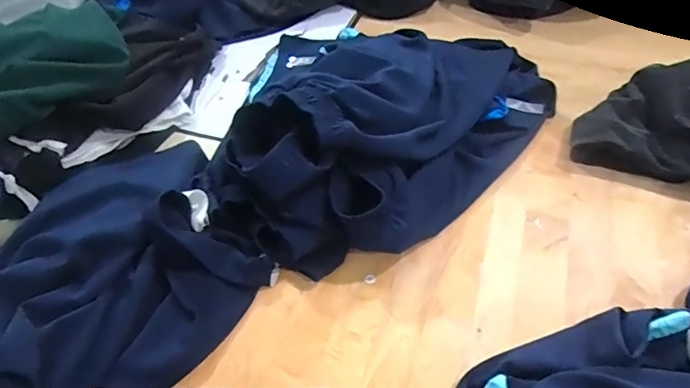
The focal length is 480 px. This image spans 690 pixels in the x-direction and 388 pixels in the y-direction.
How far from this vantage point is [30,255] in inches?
20.95

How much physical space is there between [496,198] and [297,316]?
309 millimetres

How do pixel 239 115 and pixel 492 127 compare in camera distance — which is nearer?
pixel 239 115

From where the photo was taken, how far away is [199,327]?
0.518m

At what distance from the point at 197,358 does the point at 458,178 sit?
397mm

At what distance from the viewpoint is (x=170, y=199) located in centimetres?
54.7

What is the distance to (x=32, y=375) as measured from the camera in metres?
0.455

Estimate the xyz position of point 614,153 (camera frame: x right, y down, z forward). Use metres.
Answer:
(0.366, -0.055, 0.648)

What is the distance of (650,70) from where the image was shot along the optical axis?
696mm

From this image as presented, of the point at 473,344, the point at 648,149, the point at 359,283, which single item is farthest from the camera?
the point at 648,149

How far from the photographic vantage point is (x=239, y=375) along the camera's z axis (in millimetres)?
506

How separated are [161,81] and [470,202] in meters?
0.523

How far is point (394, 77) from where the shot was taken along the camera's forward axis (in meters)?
0.659

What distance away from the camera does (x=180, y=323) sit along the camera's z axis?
1.726ft

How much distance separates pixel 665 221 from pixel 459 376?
1.137ft

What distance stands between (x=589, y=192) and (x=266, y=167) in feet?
1.422

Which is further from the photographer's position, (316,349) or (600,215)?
(600,215)

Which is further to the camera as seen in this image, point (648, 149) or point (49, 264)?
point (648, 149)

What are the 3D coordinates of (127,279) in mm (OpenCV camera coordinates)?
(-245, 97, 538)

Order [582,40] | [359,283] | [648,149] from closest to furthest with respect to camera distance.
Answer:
[359,283], [648,149], [582,40]

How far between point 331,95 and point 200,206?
210mm

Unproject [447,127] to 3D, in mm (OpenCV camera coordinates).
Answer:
(145, -93, 673)

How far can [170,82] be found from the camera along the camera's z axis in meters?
0.789
